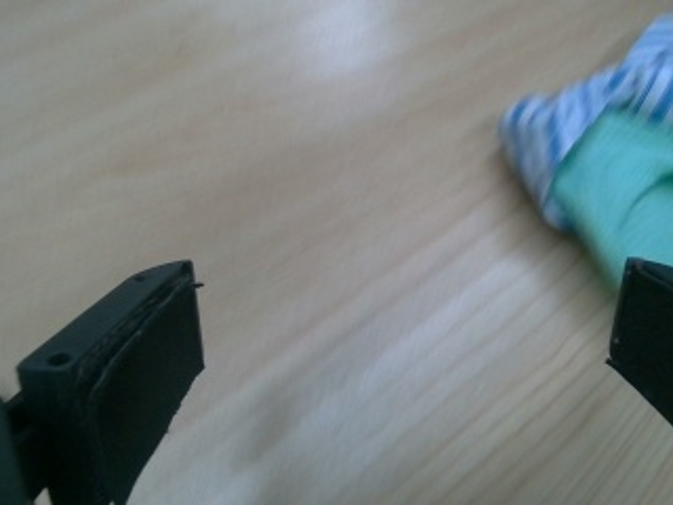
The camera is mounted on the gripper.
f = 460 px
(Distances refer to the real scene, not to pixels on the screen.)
spatial distance the spot at 293,299 to the spot at 177,295 - 0.074 metres
the spot at 293,299 distance to camera - 0.158 metres
closer to viewer the spot at 608,163 vs the spot at 547,62 - the spot at 608,163
